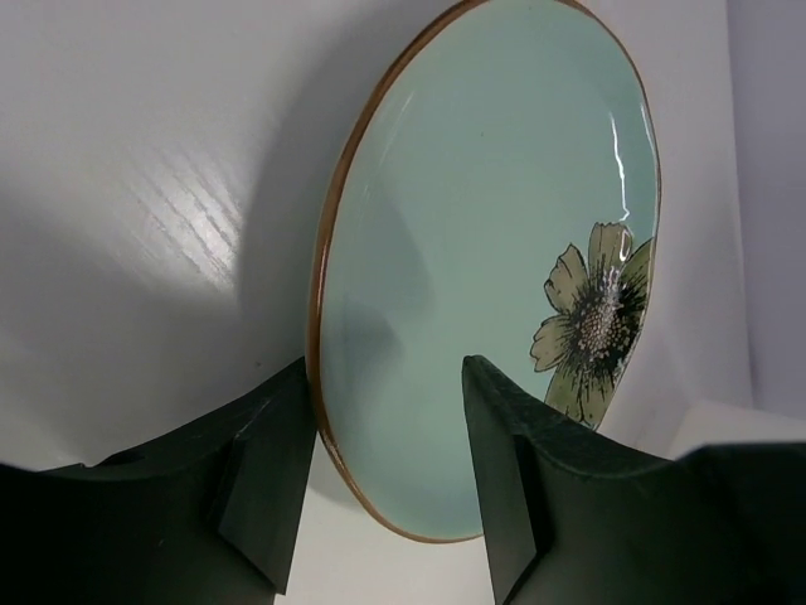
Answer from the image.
Please estimate how far the cream floral plate at pixel column 488, row 230 lies ahead of the gripper tips along its pointing axis.
Answer: 5.1 cm
How far to the left or right of where the gripper is pointing is the cream floral plate at pixel column 488, row 230?
Answer: right: 3.5 cm
